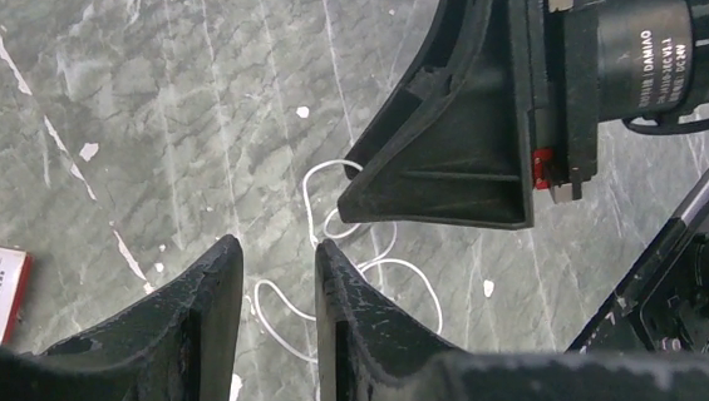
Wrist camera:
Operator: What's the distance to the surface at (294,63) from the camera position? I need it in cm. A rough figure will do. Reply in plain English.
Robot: Relative to the camera, the surface at (294,63) sits at a depth of 29 centimeters.
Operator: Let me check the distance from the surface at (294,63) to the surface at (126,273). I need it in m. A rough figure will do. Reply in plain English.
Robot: From the surface at (294,63) to the surface at (126,273) it is 0.14 meters.
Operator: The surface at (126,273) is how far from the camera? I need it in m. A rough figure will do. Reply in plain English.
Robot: From the viewpoint of this photo, the surface at (126,273) is 0.23 meters away.
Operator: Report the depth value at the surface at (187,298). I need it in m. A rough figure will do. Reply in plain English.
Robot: The surface at (187,298) has a depth from the camera of 0.09 meters.
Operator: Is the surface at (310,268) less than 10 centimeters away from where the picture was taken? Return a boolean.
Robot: False
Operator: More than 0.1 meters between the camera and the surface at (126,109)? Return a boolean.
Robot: True
